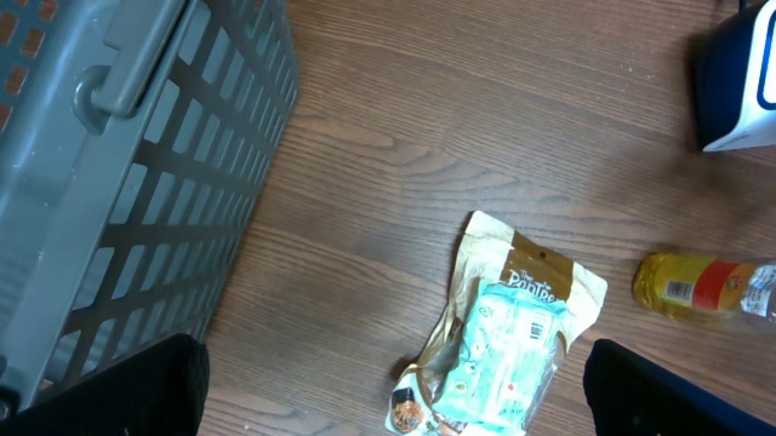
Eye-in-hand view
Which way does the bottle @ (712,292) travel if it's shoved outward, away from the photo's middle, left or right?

right

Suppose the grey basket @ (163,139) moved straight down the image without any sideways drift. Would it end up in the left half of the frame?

yes

